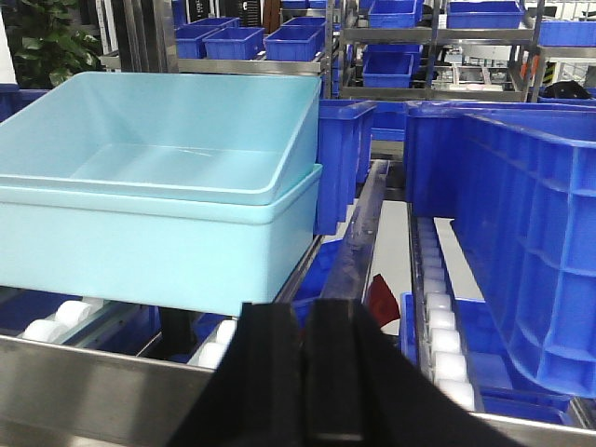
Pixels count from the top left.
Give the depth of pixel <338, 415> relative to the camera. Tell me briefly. The range from the camera to pixel <338, 415> is 7.8cm.
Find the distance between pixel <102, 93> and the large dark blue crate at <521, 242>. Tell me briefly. Measured in 3D, the distance from pixel <102, 93> to the large dark blue crate at <521, 242> is 50.9cm.
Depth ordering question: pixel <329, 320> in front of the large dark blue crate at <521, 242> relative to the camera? yep
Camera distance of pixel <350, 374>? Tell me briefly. The range from the camera to pixel <350, 374> is 8.9cm.
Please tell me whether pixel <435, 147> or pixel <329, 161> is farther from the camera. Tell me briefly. From the camera's viewpoint, the farther of pixel <435, 147> and pixel <329, 161> is pixel <435, 147>.
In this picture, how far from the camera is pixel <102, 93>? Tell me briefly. From where the picture was taken, pixel <102, 93> is about 58.7cm away.
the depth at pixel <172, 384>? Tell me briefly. From the lens, pixel <172, 384> is about 28.6cm away.
